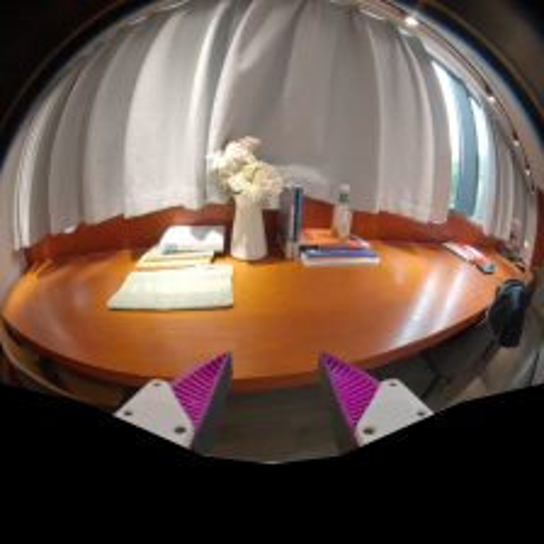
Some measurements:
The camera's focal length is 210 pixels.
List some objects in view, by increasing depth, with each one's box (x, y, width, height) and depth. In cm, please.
folded light green cloth: [107, 265, 126, 46], 54.5 cm
white flower: [206, 136, 76, 66], 54.9 cm
book: [136, 248, 78, 22], 64.3 cm
book: [277, 185, 19, 75], 65.9 cm
white vase: [231, 194, 36, 66], 66.7 cm
book: [146, 245, 68, 17], 67.0 cm
book: [301, 248, 78, 19], 67.9 cm
book: [158, 226, 68, 27], 69.0 cm
clear plastic bottle: [330, 185, 22, 55], 69.7 cm
book: [304, 245, 72, 15], 71.2 cm
book: [299, 228, 73, 22], 78.0 cm

